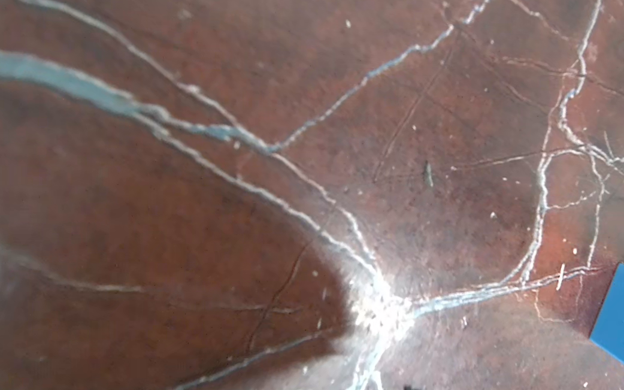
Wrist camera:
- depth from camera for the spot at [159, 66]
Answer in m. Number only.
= 0.081
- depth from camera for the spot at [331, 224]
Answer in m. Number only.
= 0.099
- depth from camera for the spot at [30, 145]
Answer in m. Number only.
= 0.080
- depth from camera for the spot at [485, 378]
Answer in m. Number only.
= 0.131
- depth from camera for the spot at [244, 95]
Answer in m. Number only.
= 0.086
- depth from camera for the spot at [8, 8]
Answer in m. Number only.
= 0.074
